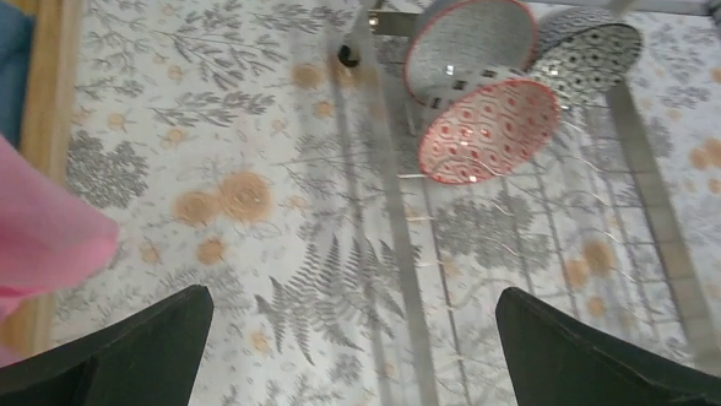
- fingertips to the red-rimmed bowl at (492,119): 12.7 in
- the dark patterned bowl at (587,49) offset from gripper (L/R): Right 8.2 in
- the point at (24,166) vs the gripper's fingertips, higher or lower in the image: Higher
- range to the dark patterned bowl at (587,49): 16.7 in
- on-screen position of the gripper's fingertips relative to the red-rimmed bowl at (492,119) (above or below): Below
